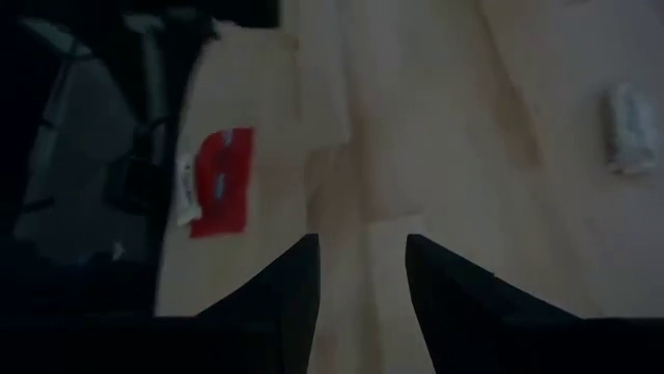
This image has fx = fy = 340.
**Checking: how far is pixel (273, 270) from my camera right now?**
77 millimetres.

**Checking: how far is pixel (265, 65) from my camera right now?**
373 millimetres.

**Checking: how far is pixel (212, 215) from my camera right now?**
319 millimetres.

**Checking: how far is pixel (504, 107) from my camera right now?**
267 millimetres.

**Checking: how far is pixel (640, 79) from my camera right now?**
242 millimetres.

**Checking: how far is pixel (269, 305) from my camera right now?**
61 millimetres.

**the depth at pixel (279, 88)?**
353 millimetres.

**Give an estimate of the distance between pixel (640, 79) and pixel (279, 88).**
301 millimetres.

